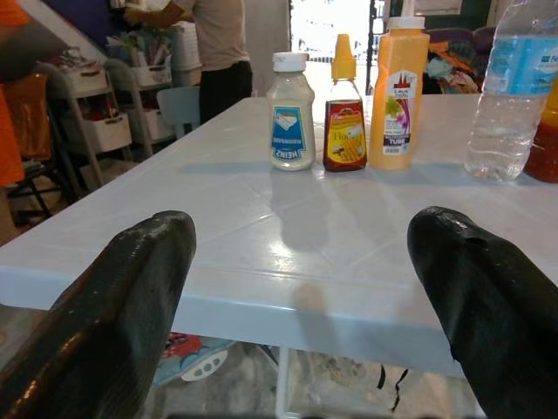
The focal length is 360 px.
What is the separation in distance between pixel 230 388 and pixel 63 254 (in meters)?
0.794

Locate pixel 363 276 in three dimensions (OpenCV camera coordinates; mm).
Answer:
(61, 52, 268)

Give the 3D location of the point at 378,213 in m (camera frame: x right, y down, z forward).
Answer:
(0.096, 0.006, 0.351)

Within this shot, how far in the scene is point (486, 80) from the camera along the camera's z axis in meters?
0.383

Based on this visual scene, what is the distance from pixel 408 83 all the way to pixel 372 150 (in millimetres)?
88

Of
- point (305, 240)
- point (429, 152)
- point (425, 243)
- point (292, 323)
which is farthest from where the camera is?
point (429, 152)

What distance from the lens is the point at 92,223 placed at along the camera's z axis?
0.364m

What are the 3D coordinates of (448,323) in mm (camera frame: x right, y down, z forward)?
(39, 27, 83)

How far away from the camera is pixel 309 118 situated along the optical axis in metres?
0.435

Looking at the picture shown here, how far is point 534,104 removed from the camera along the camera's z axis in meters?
0.358

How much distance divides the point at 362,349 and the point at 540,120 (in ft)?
1.057

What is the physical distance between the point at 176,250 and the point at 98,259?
21mm

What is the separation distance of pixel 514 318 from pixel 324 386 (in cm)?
101.4

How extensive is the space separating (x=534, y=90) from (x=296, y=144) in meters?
0.251

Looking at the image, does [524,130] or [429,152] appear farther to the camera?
[429,152]

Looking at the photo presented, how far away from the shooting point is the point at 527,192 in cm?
37.4

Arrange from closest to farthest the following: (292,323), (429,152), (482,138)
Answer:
(292,323) → (482,138) → (429,152)

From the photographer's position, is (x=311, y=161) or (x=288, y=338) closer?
(x=288, y=338)

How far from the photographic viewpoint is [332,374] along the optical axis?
3.252 feet

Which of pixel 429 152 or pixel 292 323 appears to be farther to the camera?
pixel 429 152

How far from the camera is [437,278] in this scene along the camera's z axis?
8.8 centimetres

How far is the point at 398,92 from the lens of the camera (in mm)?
397

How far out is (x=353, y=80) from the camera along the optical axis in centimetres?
40.8
